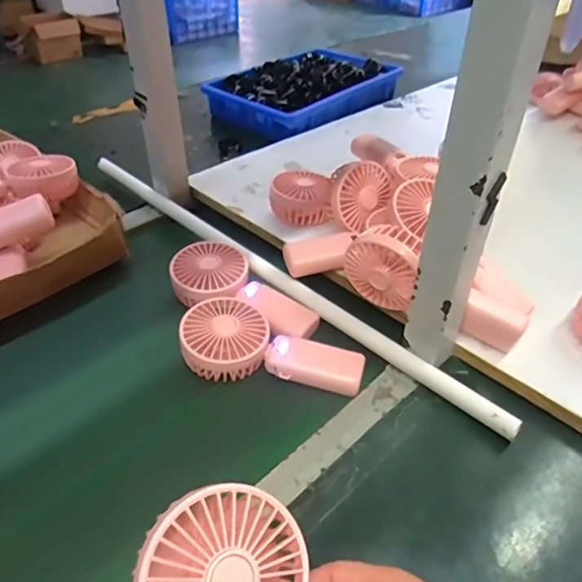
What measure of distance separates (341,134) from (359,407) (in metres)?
0.555

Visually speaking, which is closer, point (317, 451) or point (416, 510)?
point (416, 510)

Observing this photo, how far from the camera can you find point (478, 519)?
397mm

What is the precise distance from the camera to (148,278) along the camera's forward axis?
0.642m

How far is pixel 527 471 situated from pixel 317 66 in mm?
889

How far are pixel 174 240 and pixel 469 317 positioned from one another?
1.310 feet

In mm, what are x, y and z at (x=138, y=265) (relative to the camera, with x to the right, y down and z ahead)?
(-198, -33, 667)

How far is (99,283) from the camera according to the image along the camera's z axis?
63.7 cm

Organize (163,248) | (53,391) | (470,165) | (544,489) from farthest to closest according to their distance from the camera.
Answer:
1. (163,248)
2. (53,391)
3. (544,489)
4. (470,165)

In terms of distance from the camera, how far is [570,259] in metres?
0.627

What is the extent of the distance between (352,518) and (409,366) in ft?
0.527

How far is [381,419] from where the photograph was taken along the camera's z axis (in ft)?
1.514

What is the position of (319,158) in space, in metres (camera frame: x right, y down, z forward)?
(0.047, -0.214, 0.827)

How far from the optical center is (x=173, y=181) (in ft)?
2.317

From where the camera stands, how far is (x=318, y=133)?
86.5 centimetres

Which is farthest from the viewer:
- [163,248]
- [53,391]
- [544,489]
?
[163,248]

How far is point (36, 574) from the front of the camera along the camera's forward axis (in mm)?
428

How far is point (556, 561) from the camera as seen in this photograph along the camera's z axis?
0.373 metres

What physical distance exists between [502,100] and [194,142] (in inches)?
26.56

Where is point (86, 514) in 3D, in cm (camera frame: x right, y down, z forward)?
(-18.7, 20.5, 46.9)

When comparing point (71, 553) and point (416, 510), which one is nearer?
point (416, 510)

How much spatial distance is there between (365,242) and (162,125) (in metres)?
0.331

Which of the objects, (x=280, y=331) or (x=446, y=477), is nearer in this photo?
(x=446, y=477)
